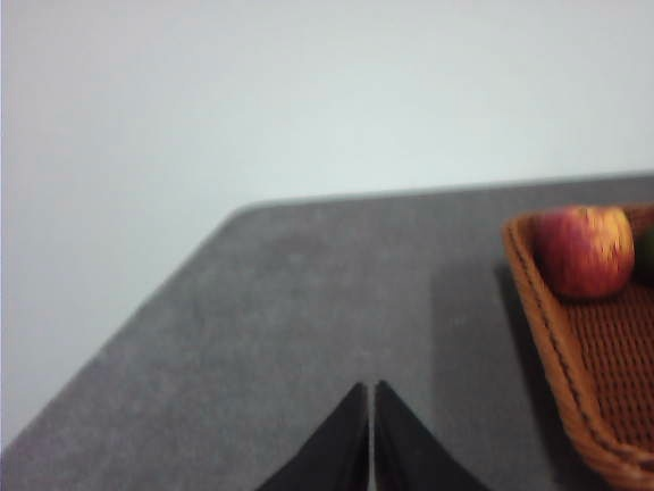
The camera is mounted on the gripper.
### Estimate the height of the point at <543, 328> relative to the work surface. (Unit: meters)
It's 0.056 meters up.

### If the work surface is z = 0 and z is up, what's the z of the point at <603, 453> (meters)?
It's 0.056 meters up.

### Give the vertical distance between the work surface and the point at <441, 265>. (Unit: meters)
Its height is 0.000 meters.

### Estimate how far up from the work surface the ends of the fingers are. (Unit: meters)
I'd estimate 0.140 meters.

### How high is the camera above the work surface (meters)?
The camera is at 0.220 meters.

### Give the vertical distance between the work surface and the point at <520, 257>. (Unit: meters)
It's 0.058 meters up.

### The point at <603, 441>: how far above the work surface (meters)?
It's 0.054 meters up.

